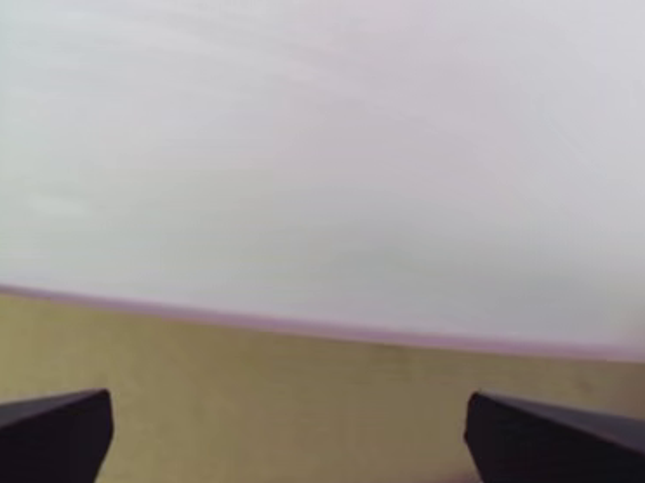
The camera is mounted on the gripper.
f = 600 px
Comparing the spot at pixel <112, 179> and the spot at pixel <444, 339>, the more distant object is the spot at pixel <444, 339>.
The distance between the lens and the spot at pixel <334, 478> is 488 millimeters.
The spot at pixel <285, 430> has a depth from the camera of 497 millimeters.
